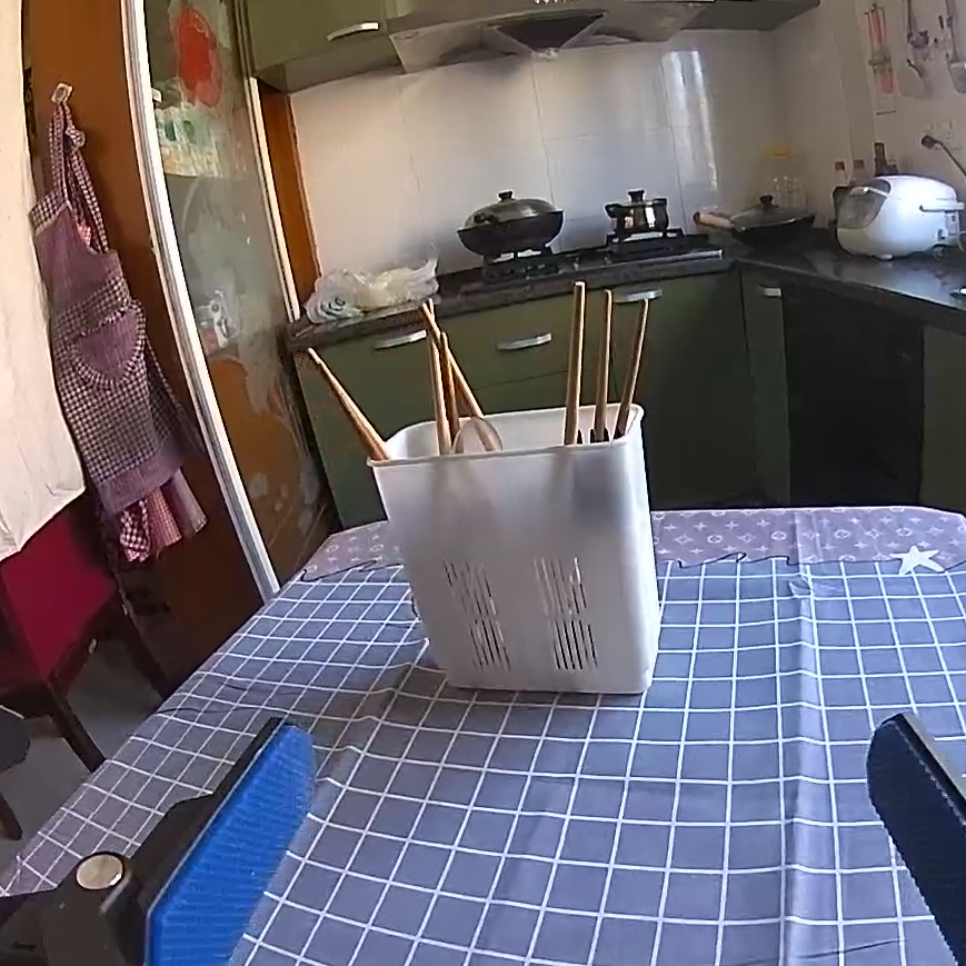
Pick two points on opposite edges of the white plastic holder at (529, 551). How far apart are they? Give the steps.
Physical size ≈ 16.3 cm
Edge pixels: (505, 413), (529, 689)
Size in the image = sqrt((529 - 505)^2 + (689 - 413)^2) = 277 px
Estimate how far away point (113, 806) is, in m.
0.35
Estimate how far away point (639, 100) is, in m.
2.01
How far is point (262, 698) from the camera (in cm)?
44.0
